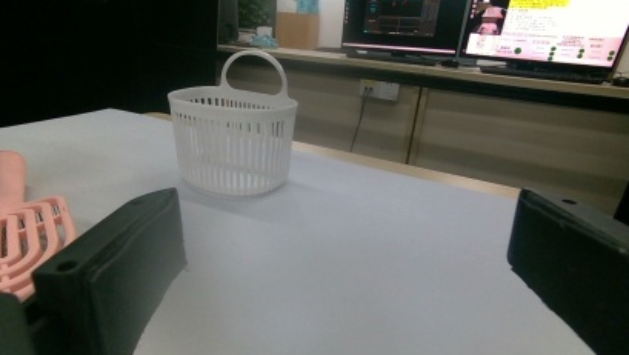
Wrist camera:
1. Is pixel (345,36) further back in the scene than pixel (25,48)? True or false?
true
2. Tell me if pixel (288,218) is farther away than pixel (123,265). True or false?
true
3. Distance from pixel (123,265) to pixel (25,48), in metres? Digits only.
1.156
